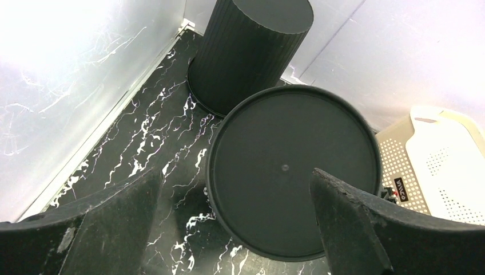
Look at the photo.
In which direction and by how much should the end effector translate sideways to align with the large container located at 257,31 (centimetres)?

Close to 3.2 cm right.

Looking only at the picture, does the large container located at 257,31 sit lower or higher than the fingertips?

In the picture, the large container located at 257,31 appears higher than the fingertips.

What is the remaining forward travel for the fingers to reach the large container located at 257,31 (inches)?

Looks like 13.1 in.

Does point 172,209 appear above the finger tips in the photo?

No.

